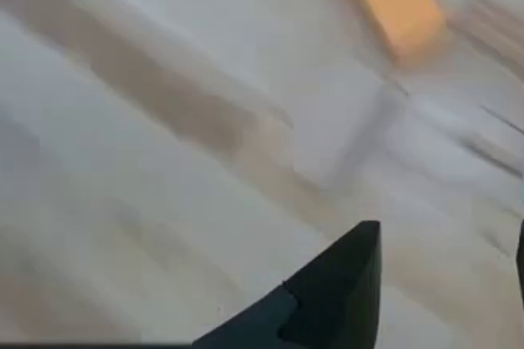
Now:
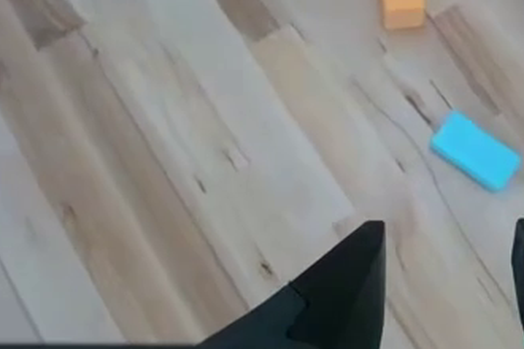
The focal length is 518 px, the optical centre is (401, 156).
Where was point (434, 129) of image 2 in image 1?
[521, 176]
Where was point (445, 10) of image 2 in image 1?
[465, 5]
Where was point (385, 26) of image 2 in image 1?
[397, 61]
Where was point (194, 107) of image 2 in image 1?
[184, 278]
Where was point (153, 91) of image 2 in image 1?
[120, 277]
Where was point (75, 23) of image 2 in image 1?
out of view
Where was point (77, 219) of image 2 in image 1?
out of view
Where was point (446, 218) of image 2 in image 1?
out of view
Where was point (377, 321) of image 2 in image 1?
on the gripper
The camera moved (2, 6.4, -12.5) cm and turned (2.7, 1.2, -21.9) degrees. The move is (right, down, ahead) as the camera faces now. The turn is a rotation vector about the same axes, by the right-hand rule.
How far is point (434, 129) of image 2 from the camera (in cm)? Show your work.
In image 1: (521, 176)
Lens distortion: small
Without the rotation = (521, 176) rotated by (-2.7, -1.2, 21.9) degrees = (490, 241)
Shift in y = 241 − 129 = 112 px
Pixels from centre = 241 − 156 = 85 px
Depth = (focal length × move down − pixels from centre × move ahead) ÷ shift = (518 × 6.4 − 85 × (-12.5)) ÷ 112 = (3315.2 − (-1062.5)) ÷ 112 = 4377.7 ÷ 112 = 39.1 cm
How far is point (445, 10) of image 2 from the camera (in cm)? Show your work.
In image 1: (465, 5)
Lens distortion: small
Without the rotation = (465, 5) rotated by (-2.7, -1.2, 21.9) degrees = (500, 63)
Shift in x = 500 − 445 = 55 px
Pixels from centre = 500 − 401 = 99 px
Depth = (focal length × move right − pixels from centre × move ahead) ÷ shift = (518 × 2 − 99 × (-12.5)) ÷ 55 = (1036 − (-1237.5)) ÷ 55 = 2273.5 ÷ 55 = 41.3 cm
